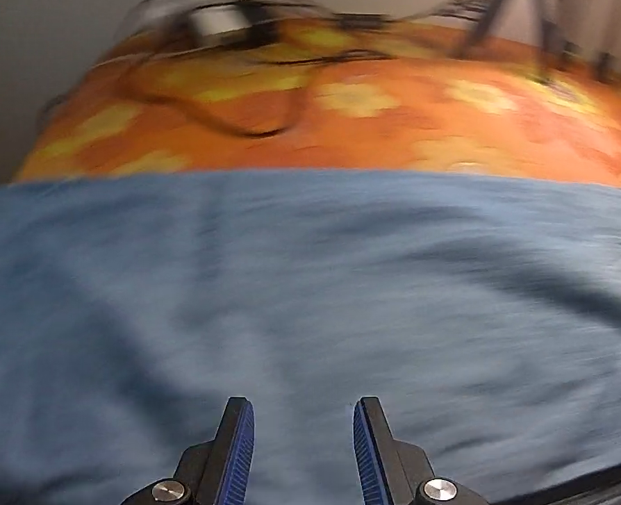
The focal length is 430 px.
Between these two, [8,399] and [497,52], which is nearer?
[8,399]

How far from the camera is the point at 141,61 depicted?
46.0 centimetres

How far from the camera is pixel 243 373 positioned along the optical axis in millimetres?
196

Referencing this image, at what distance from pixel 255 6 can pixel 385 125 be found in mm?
254

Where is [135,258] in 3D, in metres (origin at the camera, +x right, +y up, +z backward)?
(-0.103, -0.002, -0.238)

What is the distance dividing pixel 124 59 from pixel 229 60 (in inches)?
5.88

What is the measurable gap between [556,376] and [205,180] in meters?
0.250

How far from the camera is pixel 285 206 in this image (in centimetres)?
27.0

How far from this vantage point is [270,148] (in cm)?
32.6

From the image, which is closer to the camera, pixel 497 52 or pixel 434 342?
pixel 434 342

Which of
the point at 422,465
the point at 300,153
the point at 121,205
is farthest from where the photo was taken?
the point at 300,153

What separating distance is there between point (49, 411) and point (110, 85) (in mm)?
382

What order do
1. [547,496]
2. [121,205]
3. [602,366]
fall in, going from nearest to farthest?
[547,496] < [602,366] < [121,205]

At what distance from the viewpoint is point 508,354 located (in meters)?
0.206

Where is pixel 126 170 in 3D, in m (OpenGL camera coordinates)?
(-0.145, 0.068, -0.317)

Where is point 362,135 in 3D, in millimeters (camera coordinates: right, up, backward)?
(42, 96, -338)

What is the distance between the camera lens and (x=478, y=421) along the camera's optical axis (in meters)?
0.182

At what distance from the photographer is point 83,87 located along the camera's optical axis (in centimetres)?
43.4

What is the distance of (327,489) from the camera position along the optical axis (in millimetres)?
162

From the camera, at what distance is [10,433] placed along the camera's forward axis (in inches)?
6.53

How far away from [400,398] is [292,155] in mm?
198

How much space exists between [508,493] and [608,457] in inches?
2.57

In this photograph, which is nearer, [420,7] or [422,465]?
[422,465]
